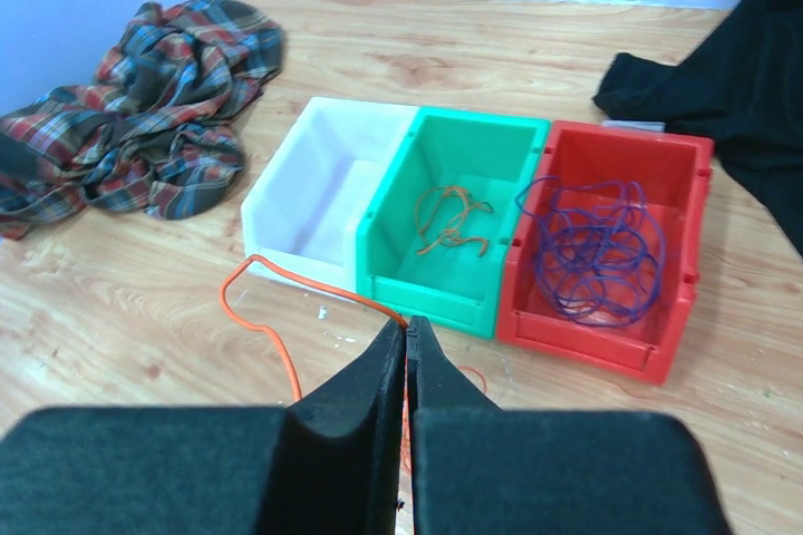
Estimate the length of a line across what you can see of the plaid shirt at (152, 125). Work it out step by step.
Actual size ≈ 43.7 cm
Edges: (11, 238), (277, 27)
Apparent size = √((277 - 11)² + (238 - 27)²) = 340 px
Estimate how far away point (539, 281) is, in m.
0.397
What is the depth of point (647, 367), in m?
0.320
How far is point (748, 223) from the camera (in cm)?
39.6
